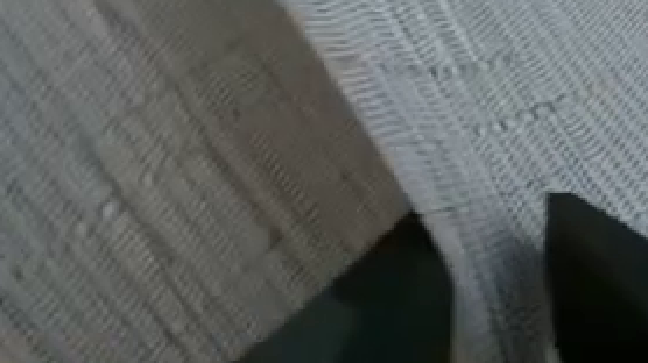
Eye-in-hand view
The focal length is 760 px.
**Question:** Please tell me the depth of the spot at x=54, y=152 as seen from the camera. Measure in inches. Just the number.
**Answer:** 4.4

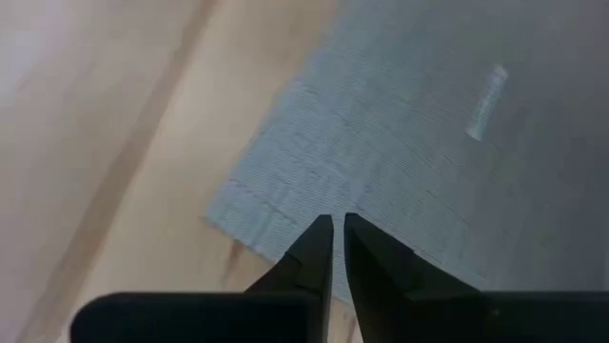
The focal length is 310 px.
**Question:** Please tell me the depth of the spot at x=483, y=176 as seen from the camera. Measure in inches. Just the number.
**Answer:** 7.9

